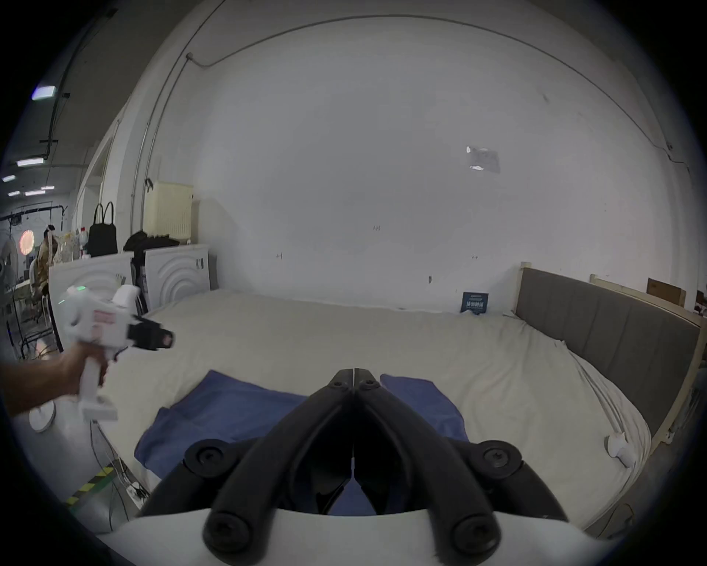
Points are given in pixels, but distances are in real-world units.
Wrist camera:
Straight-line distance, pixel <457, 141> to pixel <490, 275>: 35 inches.
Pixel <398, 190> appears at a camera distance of 45 inches.
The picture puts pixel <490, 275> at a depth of 44 inches.
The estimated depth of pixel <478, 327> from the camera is 35 inches.
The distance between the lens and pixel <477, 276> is 45 inches.
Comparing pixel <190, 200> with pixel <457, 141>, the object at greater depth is pixel <190, 200>.
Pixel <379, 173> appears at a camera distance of 45 inches.
